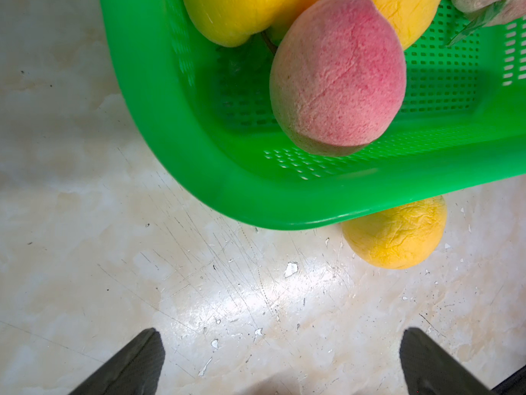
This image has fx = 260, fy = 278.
Operator: Does reaching the green basket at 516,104 mean moving the hand left or right?
Robot: right
Operator: Estimate the gripper-frame move that brings the fingertips to the peach at 337,71.
Robot: right 26 millimeters, then up 84 millimeters, then forward 60 millimeters
Operator: Using the camera on my hand, how far up or down is the green basket from where I point?
Robot: up 52 millimeters
Operator: From where this photo was taken, how far away is the green basket?
Robot: 261 millimeters
